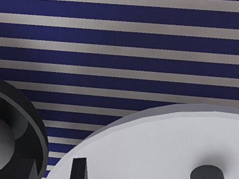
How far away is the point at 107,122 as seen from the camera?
0.215 m

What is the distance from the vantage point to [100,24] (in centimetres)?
17.8

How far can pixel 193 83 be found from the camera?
0.193 metres

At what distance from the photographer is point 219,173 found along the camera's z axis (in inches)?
8.52

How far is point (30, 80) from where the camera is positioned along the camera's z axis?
20.2cm

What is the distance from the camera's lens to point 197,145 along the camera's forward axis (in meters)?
0.213

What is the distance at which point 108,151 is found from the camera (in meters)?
0.212

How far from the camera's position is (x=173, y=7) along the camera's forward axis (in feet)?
0.556

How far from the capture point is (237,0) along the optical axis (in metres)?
0.165
